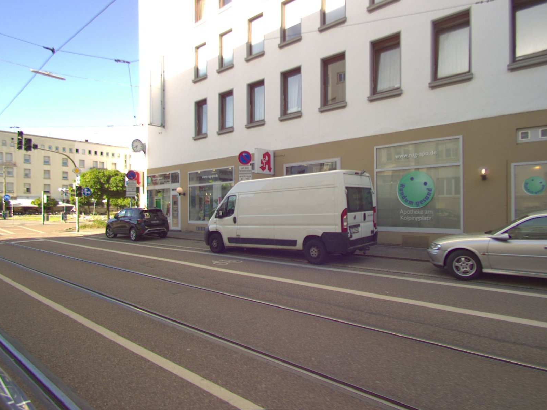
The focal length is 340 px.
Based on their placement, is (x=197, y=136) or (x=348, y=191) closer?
(x=348, y=191)

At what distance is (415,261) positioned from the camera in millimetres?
9541

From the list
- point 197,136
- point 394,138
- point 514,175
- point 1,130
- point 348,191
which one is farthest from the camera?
point 1,130

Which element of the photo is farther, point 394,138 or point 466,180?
point 394,138

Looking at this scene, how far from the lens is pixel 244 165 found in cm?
1661

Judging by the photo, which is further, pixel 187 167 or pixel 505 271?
pixel 187 167

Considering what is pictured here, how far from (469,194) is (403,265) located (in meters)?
3.44

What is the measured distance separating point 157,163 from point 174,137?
2.21m

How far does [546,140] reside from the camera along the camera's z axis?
9.35m

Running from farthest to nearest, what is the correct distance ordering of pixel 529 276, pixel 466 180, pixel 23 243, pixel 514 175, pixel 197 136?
pixel 197 136
pixel 23 243
pixel 466 180
pixel 514 175
pixel 529 276

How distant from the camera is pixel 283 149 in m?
15.0

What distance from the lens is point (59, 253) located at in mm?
12351

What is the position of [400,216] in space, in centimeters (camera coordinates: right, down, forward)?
(439, 37, 1186)

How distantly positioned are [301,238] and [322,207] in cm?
108

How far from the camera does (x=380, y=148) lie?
12.3 meters

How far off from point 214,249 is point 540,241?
349 inches

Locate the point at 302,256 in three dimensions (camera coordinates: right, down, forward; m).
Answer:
(0.91, 1.58, 10.86)

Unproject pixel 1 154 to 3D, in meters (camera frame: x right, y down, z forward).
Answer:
(-60.05, -10.80, 74.05)

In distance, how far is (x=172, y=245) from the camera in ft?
47.6

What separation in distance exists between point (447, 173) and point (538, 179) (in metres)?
2.27

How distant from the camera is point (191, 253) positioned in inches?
476

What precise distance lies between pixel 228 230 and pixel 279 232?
215 centimetres

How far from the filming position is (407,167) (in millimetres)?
11604
